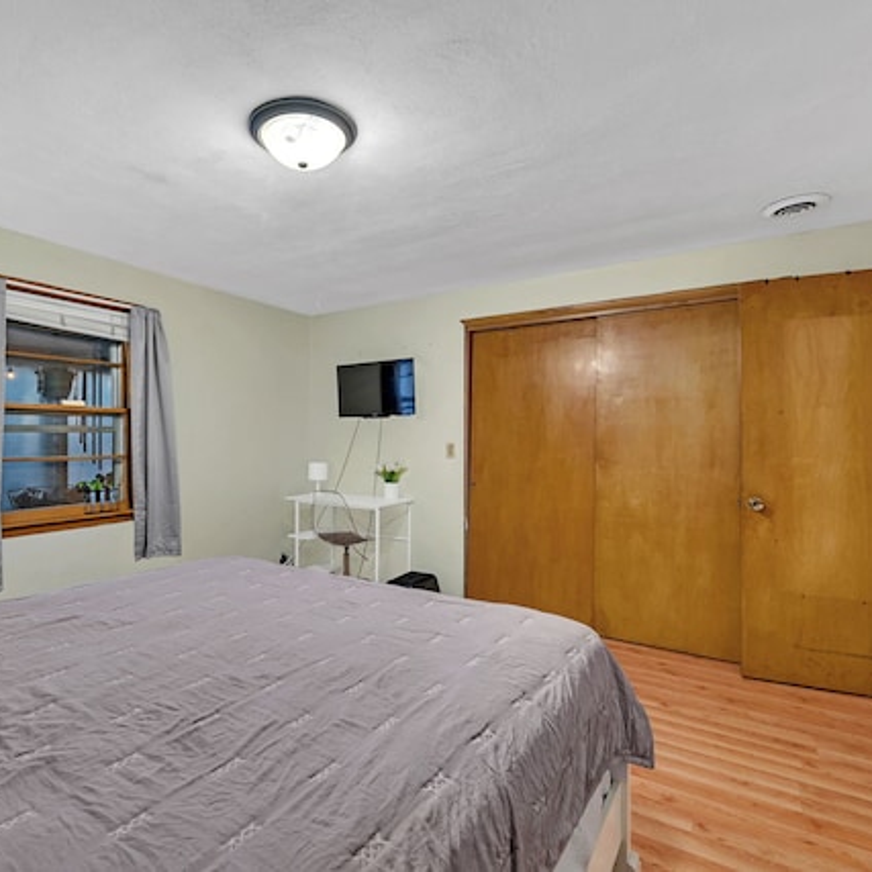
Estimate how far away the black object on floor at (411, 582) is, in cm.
391.0
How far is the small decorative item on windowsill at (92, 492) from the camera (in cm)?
354.3
